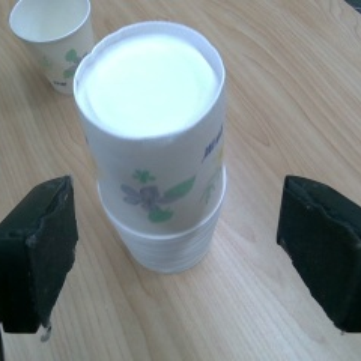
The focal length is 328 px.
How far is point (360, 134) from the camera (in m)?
0.295
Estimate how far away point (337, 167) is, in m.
0.284
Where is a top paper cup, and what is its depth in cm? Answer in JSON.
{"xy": [152, 128], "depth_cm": 11.1}
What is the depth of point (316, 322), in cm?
23.4
